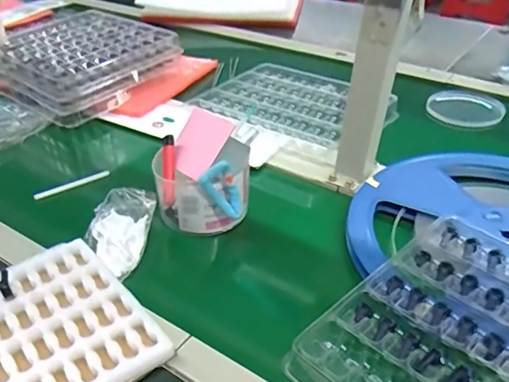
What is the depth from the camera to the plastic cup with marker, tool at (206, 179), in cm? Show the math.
Edge pixels: (198, 107), (198, 234)
Actual size across the line of sight ~ 15.0 cm
Size in the image = 234 - 107 = 127 px
Focal length ~ 510 px
Depth = focal length * actual size / size in the image = 510 * 15.0 / 127 = 60.2 cm
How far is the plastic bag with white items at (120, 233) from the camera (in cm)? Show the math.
Edge pixels: (152, 192), (118, 279)
Actual size across the line of sight ~ 10.7 cm
Size in the image = sqrt((152 - 118)**2 + (279 - 192)**2) = 93 px
Depth = focal length * actual size / size in the image = 510 * 10.7 / 93 = 58.7 cm
